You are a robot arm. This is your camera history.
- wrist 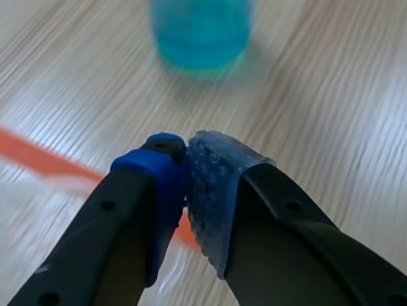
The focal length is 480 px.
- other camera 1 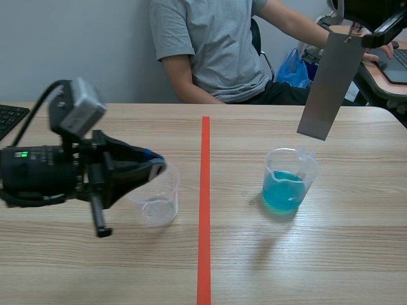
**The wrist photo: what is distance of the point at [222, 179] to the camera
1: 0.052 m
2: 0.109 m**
2

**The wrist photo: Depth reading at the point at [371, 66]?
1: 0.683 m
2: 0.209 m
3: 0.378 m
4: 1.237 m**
3

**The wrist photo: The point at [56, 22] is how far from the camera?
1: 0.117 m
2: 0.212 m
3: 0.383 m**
3

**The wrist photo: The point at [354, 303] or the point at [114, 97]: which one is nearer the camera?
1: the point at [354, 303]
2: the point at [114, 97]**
1

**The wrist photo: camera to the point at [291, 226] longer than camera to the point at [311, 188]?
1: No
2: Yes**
1

